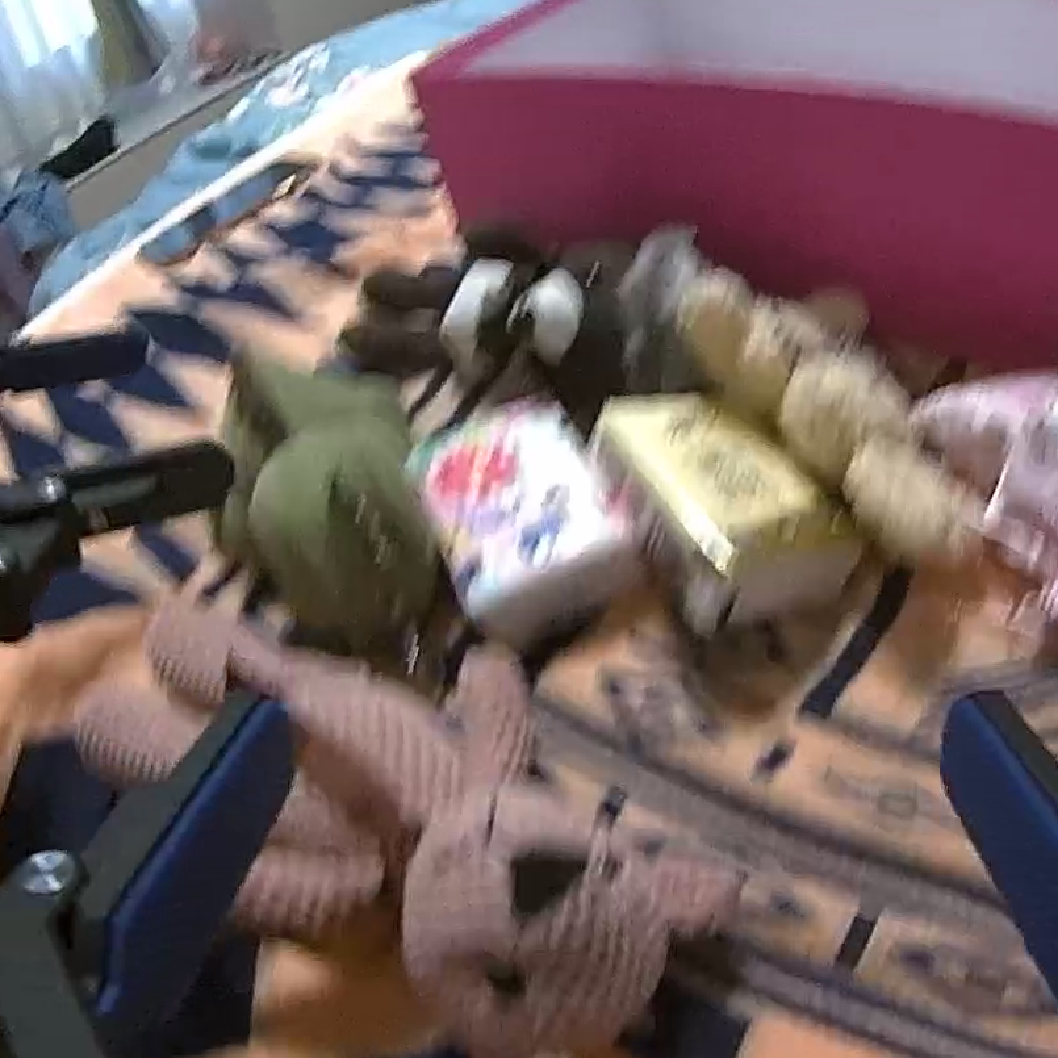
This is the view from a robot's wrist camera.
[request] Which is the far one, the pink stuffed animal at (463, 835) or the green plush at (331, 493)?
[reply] the green plush
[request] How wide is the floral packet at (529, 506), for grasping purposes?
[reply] 0.055 metres
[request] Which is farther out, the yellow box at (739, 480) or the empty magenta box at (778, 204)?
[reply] the empty magenta box
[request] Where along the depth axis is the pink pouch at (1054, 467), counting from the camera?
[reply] 0.208 metres
